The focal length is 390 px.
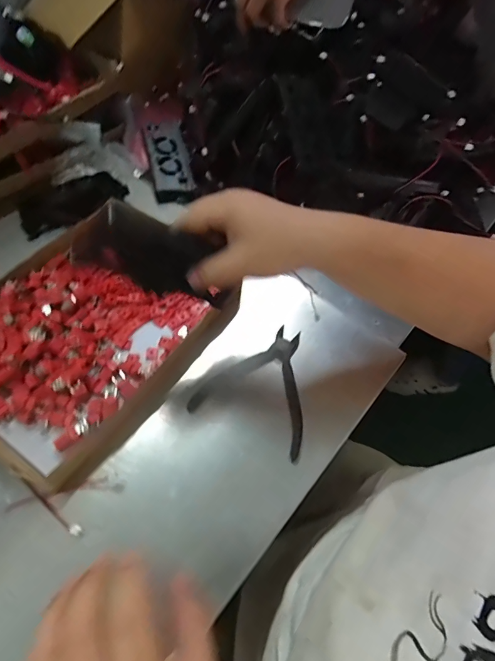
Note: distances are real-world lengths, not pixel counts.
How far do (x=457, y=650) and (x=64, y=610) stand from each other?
0.723ft

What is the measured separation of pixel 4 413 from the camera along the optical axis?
392 millimetres

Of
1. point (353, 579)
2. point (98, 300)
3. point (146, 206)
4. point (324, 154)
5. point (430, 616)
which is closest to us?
point (430, 616)

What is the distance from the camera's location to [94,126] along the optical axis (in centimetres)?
59.6

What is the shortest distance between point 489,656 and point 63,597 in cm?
23.3

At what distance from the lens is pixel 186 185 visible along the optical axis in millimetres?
600

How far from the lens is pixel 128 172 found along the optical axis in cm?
61.6

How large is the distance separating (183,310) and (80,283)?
0.415 ft

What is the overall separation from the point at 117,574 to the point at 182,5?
2.476ft

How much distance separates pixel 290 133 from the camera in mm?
551

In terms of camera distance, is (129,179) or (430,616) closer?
(430,616)

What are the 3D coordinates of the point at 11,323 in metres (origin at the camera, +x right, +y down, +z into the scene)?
(-0.258, -0.007, 0.427)

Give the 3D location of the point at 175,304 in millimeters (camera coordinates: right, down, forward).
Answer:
(-86, -31, 463)

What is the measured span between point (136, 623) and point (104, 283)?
0.345m

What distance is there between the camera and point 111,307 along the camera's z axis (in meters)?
0.466

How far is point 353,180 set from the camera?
1.669 ft

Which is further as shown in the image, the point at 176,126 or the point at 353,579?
the point at 176,126

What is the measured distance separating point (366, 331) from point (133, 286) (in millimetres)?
288

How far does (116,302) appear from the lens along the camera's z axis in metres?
0.467

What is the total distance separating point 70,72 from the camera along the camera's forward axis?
0.625 metres

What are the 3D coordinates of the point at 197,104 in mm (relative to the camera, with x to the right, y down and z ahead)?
(-74, -337, 583)

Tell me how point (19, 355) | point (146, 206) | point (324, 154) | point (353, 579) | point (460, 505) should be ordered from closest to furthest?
point (460, 505) → point (353, 579) → point (19, 355) → point (324, 154) → point (146, 206)
